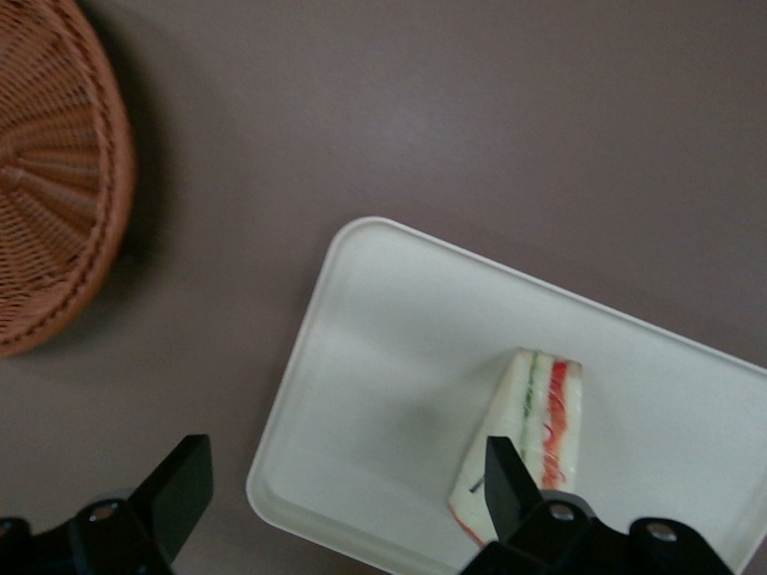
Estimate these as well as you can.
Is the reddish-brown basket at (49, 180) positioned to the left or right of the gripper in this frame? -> left
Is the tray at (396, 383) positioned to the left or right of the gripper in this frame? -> right
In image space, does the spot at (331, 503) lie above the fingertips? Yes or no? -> no
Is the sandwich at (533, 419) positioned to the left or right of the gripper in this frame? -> right
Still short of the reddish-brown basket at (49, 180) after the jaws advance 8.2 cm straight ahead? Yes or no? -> yes
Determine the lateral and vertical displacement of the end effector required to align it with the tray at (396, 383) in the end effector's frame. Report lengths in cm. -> right 2.0 cm, down 4.9 cm
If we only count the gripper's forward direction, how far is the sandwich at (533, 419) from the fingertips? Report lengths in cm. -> about 14.0 cm
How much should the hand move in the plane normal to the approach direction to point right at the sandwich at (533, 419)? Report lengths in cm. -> right 11.2 cm, down 5.6 cm
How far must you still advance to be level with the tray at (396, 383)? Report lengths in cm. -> about 18.9 cm
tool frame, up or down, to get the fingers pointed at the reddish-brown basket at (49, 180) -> up
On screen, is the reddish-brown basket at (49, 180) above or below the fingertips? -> above
